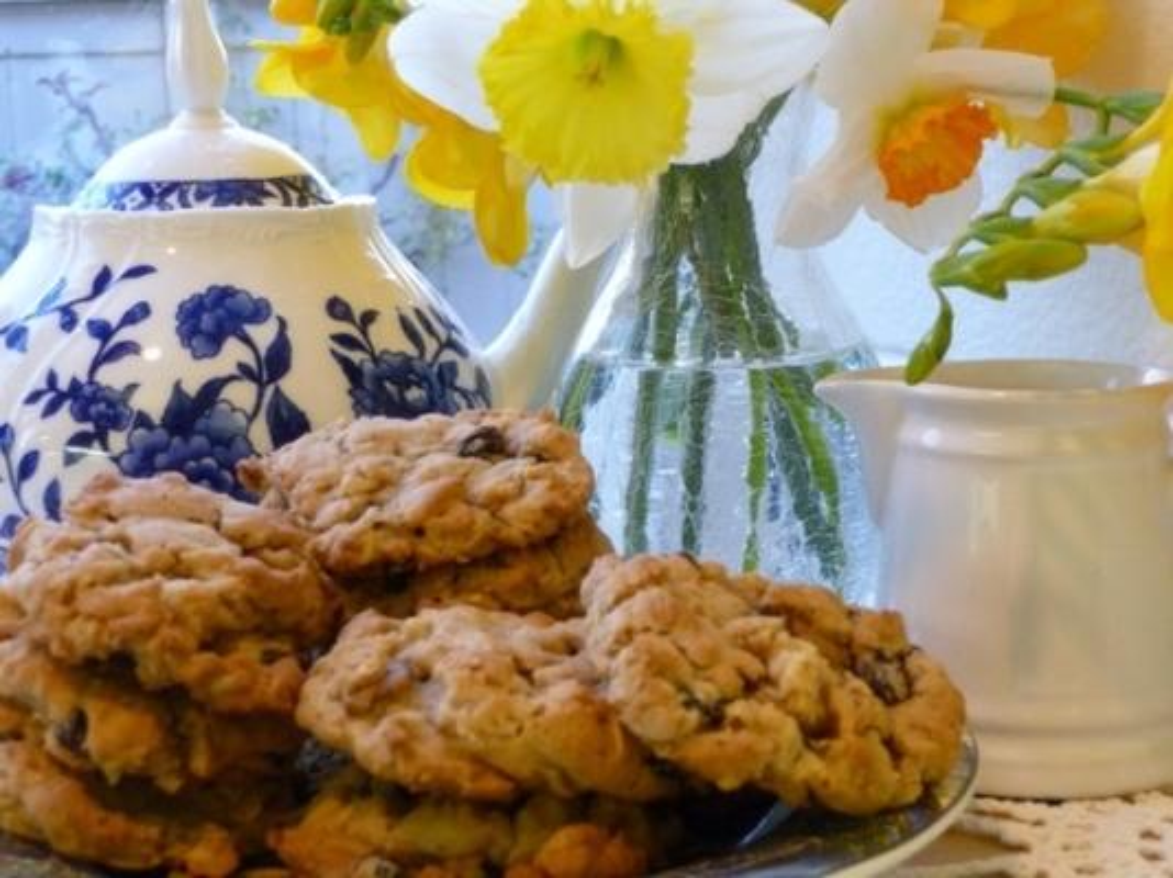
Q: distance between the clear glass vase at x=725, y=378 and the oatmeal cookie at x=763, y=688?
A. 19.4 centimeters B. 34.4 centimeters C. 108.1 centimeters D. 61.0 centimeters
A
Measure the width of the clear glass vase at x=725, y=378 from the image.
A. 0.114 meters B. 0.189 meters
A
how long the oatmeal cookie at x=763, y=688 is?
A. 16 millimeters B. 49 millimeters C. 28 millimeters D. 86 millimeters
D
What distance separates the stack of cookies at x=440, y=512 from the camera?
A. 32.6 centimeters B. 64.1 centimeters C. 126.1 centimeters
B
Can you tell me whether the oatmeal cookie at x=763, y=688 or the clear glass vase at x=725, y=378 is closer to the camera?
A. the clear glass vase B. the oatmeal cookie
B
